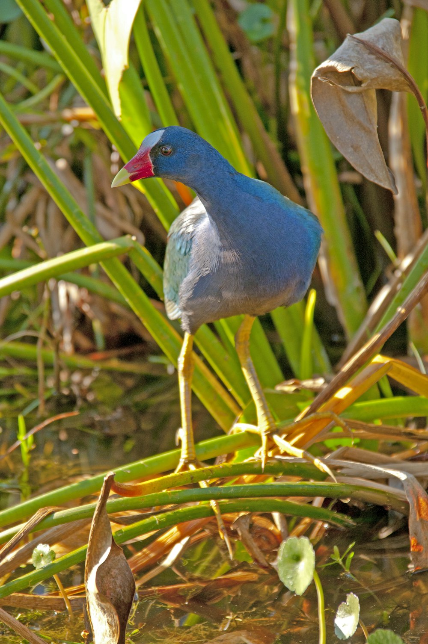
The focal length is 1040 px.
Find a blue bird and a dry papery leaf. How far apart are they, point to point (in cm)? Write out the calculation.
Blue bird: pixel (225, 254), depth ~ 67.2 cm
Dry papery leaf: pixel (358, 95), depth ~ 66.9 cm
Difference across the image ~ 13.3 cm
Depth difference = 67.2 - 66.9 = 0.3 cm
Total distance = sqrt(difference across the image**2 + depth difference**2) = sqrt(13.3**2 + 0.3**2) = 13.3 cm
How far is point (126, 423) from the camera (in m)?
0.955
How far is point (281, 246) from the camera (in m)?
0.675
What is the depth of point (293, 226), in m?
0.685
